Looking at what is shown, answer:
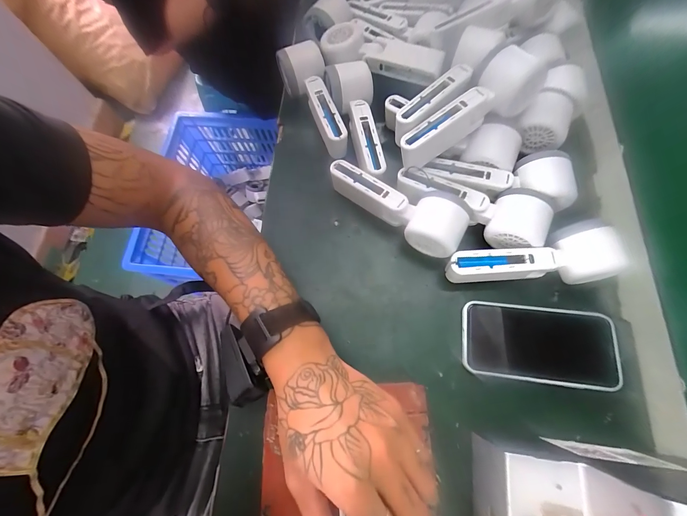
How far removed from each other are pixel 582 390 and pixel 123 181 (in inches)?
18.65

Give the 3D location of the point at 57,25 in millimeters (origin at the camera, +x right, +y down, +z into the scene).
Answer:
(-1089, -887, 1177)

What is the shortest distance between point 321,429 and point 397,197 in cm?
23.7

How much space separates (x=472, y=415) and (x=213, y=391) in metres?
0.334

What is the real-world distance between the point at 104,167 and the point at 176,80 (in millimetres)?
1179

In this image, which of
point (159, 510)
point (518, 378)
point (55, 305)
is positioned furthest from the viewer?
point (159, 510)

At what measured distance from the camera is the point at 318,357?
257 millimetres

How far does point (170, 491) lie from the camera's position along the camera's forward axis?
1.243ft

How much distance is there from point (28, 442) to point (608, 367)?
49.5 cm

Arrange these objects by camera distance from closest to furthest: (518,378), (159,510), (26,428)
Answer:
1. (26,428)
2. (518,378)
3. (159,510)

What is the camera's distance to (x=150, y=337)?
401 mm

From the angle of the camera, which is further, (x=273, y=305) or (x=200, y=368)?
(x=200, y=368)

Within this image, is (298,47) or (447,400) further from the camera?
(298,47)

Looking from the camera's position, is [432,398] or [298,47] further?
[298,47]

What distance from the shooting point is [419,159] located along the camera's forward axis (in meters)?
0.343

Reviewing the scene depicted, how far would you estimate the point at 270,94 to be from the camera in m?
0.780

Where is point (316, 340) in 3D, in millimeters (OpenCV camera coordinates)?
(-24, 71, 267)

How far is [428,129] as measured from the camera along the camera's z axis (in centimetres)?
32.6

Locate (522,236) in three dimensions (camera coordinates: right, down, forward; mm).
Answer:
(183, -22, 315)

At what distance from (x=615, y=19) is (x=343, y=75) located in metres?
1.056

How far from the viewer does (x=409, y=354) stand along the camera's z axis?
33.1 cm

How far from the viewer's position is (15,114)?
222 mm

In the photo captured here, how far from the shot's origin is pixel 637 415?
0.972ft
